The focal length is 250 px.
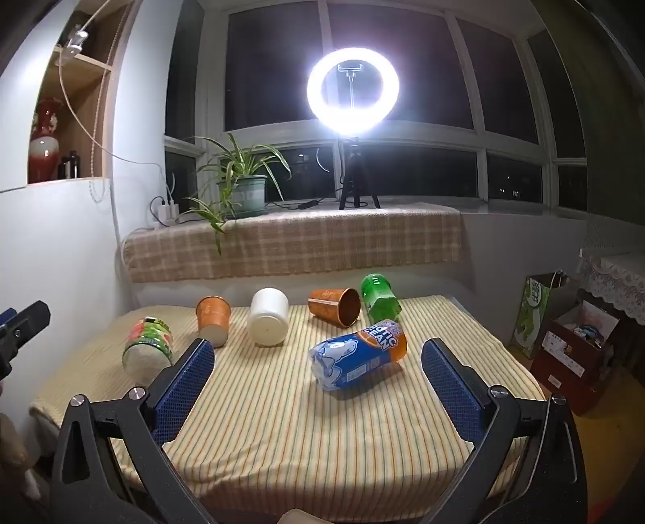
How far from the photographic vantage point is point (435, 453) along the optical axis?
0.575 ft

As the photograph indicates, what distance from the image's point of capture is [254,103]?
1113 millimetres

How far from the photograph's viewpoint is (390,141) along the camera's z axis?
1167 mm

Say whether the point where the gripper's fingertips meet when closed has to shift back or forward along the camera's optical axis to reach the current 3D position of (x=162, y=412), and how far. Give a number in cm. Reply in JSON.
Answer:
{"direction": "back", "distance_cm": 7.0}

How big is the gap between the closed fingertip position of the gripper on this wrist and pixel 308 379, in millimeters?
221

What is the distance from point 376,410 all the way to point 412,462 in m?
0.084

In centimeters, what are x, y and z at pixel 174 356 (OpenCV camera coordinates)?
(-25.1, 15.6, 36.1)

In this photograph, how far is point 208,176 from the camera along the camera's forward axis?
3.851ft

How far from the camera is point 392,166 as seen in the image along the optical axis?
1223 millimetres

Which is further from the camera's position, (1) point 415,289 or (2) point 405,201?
(2) point 405,201

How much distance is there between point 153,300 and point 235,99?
1151mm

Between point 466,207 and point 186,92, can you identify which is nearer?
point 186,92

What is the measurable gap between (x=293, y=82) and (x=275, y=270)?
1.136 metres

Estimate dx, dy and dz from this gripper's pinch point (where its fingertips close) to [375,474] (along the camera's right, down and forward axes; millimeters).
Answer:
(53, 158, 38)

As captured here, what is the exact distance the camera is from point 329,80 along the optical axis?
555 mm

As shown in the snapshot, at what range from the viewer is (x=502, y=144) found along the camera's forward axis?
1082 millimetres

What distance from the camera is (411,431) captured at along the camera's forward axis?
211 mm

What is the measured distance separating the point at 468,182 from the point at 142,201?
1.626 metres

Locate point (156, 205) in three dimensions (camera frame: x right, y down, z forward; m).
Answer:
(-0.566, -0.219, 0.716)

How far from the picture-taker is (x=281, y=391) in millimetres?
294

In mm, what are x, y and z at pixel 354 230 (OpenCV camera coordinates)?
(81, -82, 539)

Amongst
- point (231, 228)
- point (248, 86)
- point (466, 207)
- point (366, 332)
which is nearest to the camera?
point (366, 332)

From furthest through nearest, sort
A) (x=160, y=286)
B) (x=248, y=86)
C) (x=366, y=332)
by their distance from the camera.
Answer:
(x=248, y=86), (x=160, y=286), (x=366, y=332)

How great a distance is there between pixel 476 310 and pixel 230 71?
1642mm

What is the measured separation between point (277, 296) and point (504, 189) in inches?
61.67

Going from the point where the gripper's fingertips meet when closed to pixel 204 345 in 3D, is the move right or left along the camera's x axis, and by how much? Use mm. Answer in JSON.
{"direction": "left", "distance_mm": 51}

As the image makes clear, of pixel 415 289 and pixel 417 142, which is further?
pixel 417 142
